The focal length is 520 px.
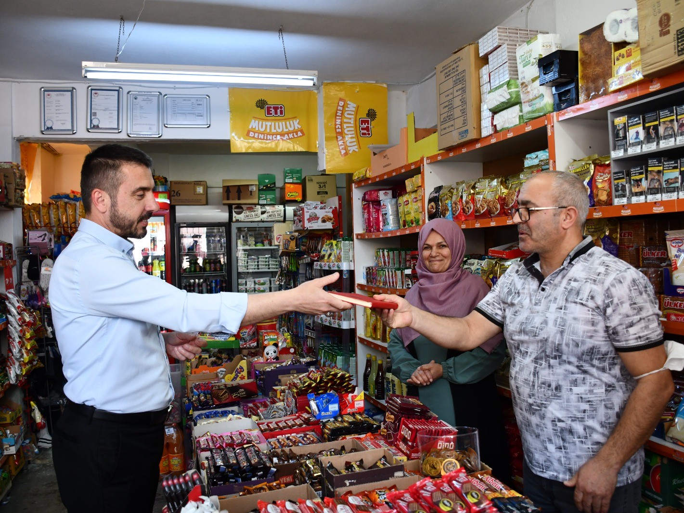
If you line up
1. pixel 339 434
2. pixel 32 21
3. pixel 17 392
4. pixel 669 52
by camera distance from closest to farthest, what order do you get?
pixel 669 52, pixel 339 434, pixel 32 21, pixel 17 392

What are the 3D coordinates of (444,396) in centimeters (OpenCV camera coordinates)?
(61, 84, 314)

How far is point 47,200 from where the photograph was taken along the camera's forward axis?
9241mm

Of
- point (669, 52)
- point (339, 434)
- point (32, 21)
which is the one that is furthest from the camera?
point (32, 21)

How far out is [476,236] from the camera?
14.1 ft

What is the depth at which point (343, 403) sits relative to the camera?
3051 mm

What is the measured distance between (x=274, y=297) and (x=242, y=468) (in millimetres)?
743

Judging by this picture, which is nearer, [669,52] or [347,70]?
[669,52]

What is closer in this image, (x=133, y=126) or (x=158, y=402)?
(x=158, y=402)

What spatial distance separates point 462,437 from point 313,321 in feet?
15.1

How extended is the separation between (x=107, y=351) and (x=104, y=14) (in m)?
3.63

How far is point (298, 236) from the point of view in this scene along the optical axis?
7.13 meters

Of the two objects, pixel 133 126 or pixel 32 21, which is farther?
pixel 133 126

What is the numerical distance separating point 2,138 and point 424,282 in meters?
5.29

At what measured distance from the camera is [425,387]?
3.22 meters

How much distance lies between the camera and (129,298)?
6.51 feet

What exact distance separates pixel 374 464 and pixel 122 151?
5.50ft

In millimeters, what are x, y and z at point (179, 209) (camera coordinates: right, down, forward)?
(-2778, -813, 9009)

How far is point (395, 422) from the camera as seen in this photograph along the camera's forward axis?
2435mm

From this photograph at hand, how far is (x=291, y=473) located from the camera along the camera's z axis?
221cm

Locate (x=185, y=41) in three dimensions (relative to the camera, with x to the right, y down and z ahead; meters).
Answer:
(-1.55, -2.13, 5.20)

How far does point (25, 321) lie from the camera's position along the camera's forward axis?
5.64m

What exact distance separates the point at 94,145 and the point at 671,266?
822cm
